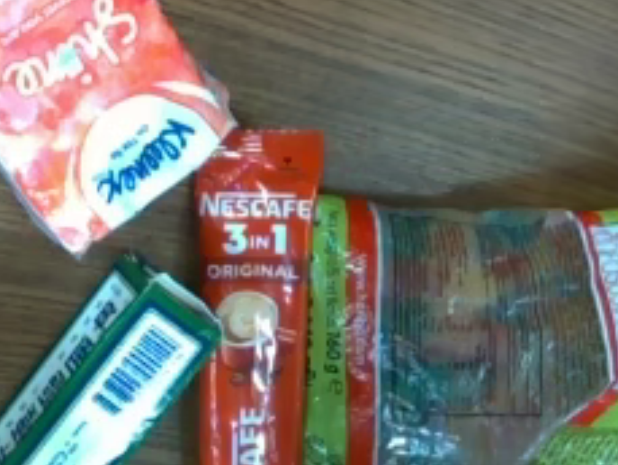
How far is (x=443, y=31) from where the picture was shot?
0.862 feet

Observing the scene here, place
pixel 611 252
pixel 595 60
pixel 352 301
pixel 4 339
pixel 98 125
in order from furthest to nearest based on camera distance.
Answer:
pixel 595 60 > pixel 611 252 > pixel 352 301 > pixel 4 339 > pixel 98 125

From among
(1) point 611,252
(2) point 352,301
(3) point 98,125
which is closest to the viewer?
(3) point 98,125

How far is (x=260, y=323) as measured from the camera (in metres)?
0.245

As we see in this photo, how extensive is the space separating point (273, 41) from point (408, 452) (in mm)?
120

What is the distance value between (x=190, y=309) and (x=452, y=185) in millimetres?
102

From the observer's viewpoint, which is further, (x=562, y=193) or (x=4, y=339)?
(x=562, y=193)

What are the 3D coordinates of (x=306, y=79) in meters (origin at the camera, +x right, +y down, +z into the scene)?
(-0.001, -0.043, 0.247)

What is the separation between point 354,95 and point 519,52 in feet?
0.190

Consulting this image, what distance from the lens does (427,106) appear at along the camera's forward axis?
266 mm

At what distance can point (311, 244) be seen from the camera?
0.806 ft

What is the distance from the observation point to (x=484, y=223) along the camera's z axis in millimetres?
266

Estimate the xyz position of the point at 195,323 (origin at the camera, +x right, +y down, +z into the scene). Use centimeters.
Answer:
(-2.8, 2.2, 21.4)

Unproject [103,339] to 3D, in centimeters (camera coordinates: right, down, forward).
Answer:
(-5.0, 2.6, 20.9)

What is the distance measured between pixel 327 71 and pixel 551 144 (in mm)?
84

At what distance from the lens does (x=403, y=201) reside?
271 millimetres

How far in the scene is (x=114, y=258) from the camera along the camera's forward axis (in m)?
0.234

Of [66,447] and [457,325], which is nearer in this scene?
[66,447]

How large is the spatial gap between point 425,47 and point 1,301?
14.1cm

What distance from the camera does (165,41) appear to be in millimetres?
199

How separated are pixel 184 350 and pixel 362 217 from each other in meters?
0.066

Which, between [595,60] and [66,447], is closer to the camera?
[66,447]

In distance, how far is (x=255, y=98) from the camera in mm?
241
